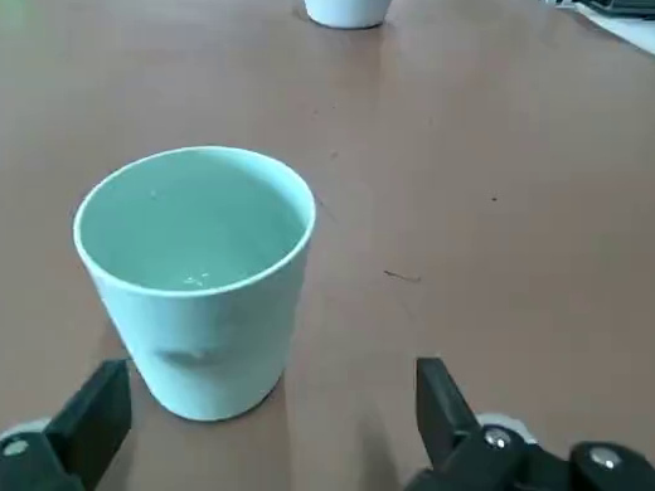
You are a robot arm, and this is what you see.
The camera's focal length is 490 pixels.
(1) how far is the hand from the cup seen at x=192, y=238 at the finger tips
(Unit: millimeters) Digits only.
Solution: 73
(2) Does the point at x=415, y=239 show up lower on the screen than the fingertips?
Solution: no
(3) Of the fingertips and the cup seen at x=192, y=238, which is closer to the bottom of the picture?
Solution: the fingertips
